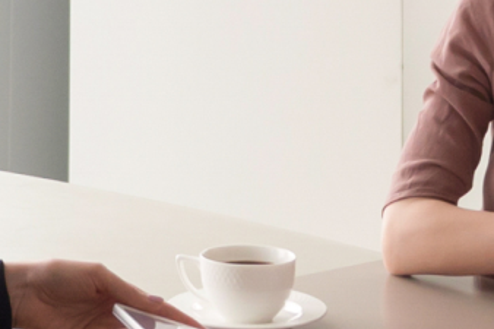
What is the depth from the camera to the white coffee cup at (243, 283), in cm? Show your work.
Opposite edges: (181, 277), (294, 277)
Physical size across the view ≈ 11.0 cm
Size in pixels = 294 - 181 = 113 px
Focal length ≈ 1380 px
Depth = focal length * physical size / size in pixels = 1380 * 11.0 / 113 = 134.3 cm
